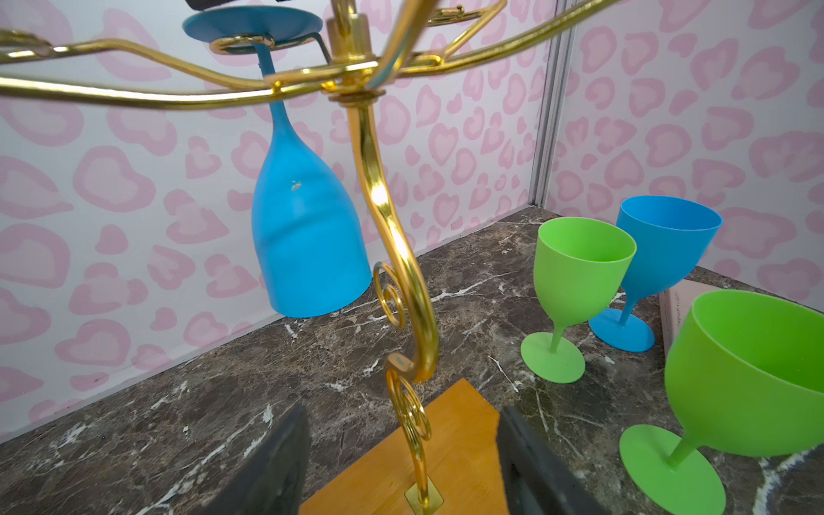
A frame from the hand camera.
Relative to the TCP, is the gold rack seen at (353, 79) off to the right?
no
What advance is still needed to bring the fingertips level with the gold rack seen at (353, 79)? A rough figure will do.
3 cm
